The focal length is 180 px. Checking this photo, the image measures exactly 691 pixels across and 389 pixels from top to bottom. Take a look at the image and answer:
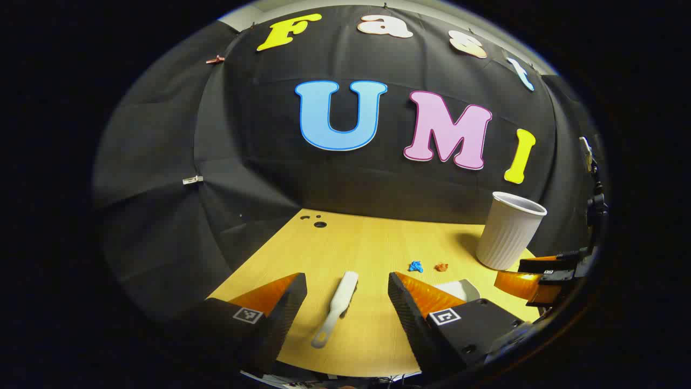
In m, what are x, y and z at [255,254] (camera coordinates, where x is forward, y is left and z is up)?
(0.470, 0.288, -0.206)

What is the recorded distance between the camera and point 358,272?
0.438 meters

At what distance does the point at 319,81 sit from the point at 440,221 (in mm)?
844

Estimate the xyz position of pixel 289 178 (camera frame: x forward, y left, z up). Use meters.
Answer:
(0.719, 0.245, 0.095)

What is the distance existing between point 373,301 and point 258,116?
0.841m

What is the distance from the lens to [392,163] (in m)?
0.624

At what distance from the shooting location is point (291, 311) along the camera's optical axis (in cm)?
10.2

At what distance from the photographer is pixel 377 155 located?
0.619 m

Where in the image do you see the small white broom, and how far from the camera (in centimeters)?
(337, 308), 26.8 centimeters

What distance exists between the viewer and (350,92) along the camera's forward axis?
1.682ft

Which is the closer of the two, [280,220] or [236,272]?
[236,272]

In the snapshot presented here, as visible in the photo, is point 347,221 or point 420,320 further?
point 347,221

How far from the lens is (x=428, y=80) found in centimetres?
44.0

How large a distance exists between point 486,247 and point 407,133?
0.530 meters

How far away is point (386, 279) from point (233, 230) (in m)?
0.689

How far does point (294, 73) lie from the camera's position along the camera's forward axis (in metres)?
0.488

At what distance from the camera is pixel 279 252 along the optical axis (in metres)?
0.499

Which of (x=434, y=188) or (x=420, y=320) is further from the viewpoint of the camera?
(x=434, y=188)
